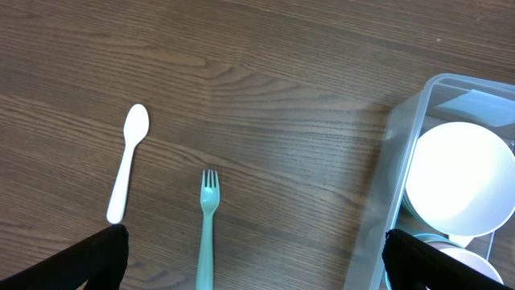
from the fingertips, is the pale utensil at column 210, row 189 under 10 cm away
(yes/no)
no
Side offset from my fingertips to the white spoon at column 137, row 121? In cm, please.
16.2 cm left
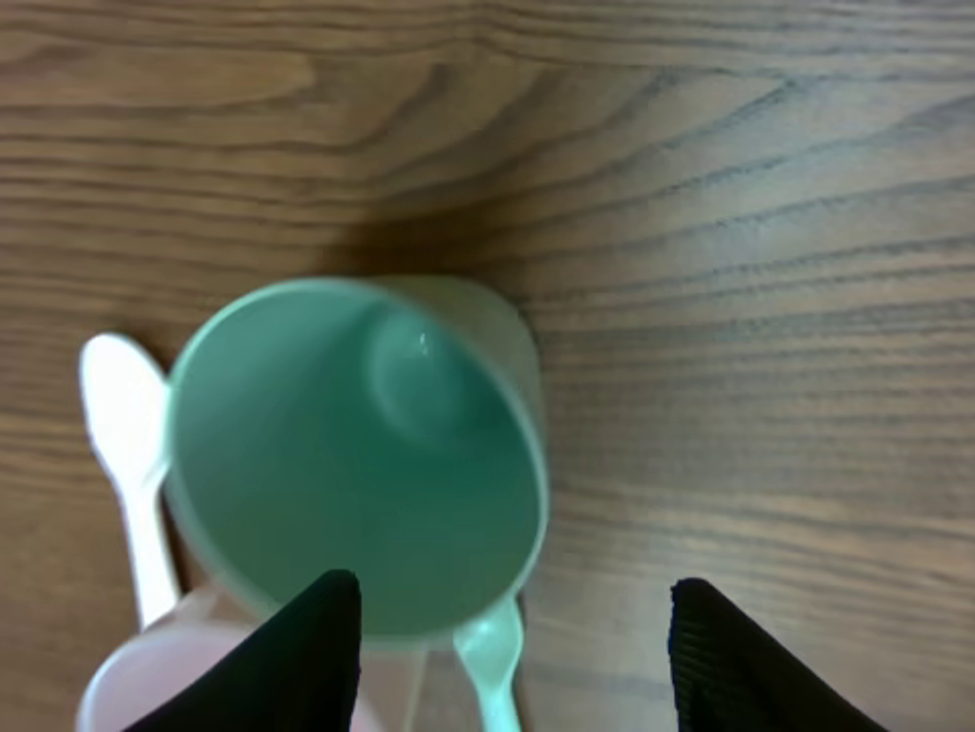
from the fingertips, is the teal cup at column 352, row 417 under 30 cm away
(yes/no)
yes
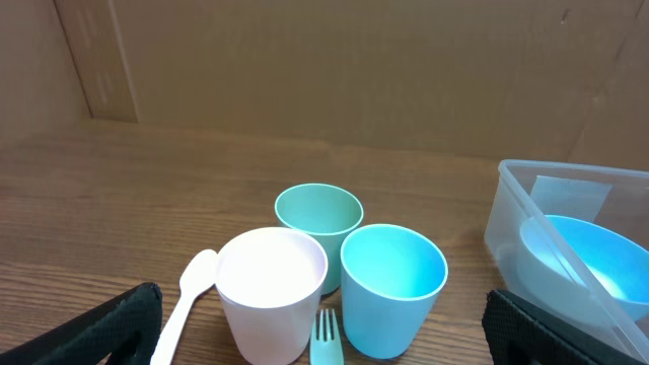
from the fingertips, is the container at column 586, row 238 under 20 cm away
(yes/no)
no
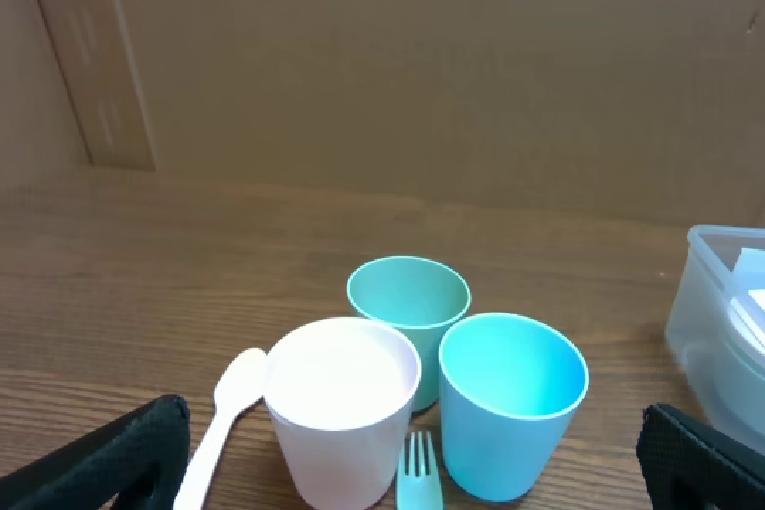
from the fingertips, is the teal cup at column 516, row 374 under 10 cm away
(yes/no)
no
